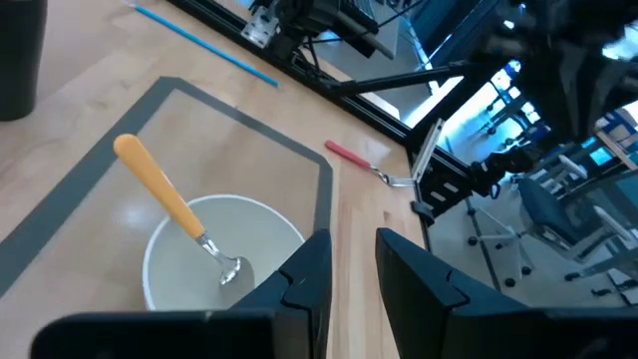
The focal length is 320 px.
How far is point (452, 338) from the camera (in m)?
0.057
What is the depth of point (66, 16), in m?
0.426
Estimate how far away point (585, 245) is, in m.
2.117
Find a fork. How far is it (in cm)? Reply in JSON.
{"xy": [393, 180], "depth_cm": 63.9}
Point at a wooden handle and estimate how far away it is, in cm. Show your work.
Position in the image: (134, 155)
Endpoints: (118, 136), (198, 235)
Span in the image = sqrt((198 - 118)**2 + (235 - 136)**2) = 127 px
Physical span ~ 9.6 cm
Depth = focal length * physical span / span in the image = 320 * 9.6 / 127 = 24.2 cm
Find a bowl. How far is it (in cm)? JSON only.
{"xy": [253, 233], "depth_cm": 32.6}
